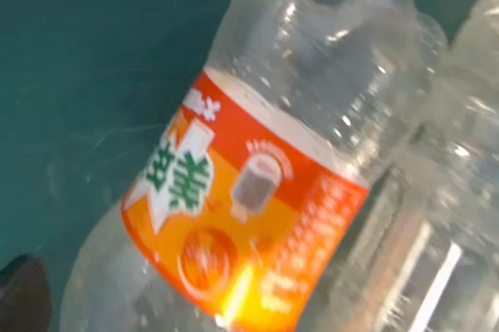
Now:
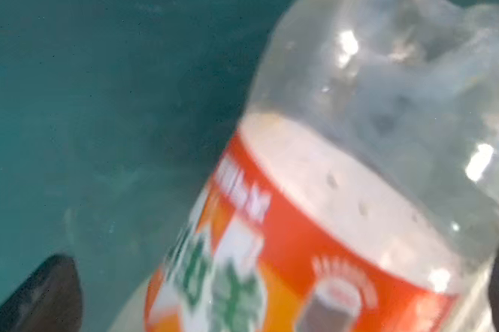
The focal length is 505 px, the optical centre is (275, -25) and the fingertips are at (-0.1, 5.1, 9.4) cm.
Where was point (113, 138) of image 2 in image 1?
[89, 102]
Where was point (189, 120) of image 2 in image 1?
[155, 84]
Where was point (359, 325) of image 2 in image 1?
[279, 191]
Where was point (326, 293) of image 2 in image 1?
[256, 166]
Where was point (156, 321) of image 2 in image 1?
[130, 206]
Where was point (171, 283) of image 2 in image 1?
[143, 178]
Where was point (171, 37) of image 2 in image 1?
[140, 17]
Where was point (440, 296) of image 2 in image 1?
[341, 180]
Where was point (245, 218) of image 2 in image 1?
[202, 120]
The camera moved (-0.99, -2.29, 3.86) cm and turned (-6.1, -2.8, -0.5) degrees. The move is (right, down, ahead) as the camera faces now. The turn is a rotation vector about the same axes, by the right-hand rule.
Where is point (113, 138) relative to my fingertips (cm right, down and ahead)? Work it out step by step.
In image 1: (89, 102)
Lens distortion: small
Corrected for the turn = (89, 102) rotated by (6.1, 2.8, 0.5) degrees = (119, 43)
Shift in y = 43 - 138 = -95 px
Pixels from centre = 43 - (-25) = 68 px
Depth = (focal length * move down - pixels from centre * move ahead) / shift = (505 * (-2.29) - 68 * 3.86) / (-95) = (-1156.45 - 262.48) / (-95) = -1418.93 / (-95) = 14.9 cm
Right of the camera ≈ -4.8 cm
Down from the camera ≈ 4.5 cm
Offset = (right, down, depth) - fingertips = (-4.8, 4.5, 14.9) - (-0.1, 5.1, 9.4) = (-4.7, -0.6, 5.5) cm
Between the fingers? no
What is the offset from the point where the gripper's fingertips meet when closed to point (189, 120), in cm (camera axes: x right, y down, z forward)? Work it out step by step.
In image 1: (155, 84)
Lens distortion: small
Corrected for the turn = (155, 84) rotated by (6.1, 2.8, 0.5) degrees = (182, 27)
Shift in y = 27 - 120 = -93 px
Pixels from centre = 27 - (-25) = 52 px
Depth = (focal length * move down - pixels from centre * move ahead) / shift = (505 * (-2.29) - 52 * 3.86) / (-93) = (-1156.45 - 200.72) / (-93) = -1357.17 / (-93) = 14.6 cm
Right of the camera ≈ -2.5 cm
Down from the camera ≈ 3.9 cm
Offset = (right, down, depth) - fingertips = (-2.5, 3.9, 14.6) - (-0.1, 5.1, 9.4) = (-2.4, -1.2, 5.2) cm
Between the fingers? no
